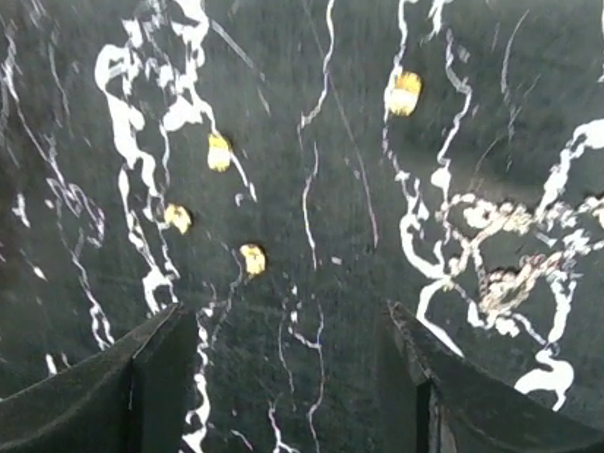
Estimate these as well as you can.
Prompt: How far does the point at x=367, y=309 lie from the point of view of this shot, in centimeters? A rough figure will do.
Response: 27 cm or so.

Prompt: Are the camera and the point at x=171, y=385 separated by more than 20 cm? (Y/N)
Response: N

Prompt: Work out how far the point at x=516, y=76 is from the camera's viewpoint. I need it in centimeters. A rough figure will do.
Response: Maybe 22 cm.

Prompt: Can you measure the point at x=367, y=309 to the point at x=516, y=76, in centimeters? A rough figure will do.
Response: I'd say 11 cm.

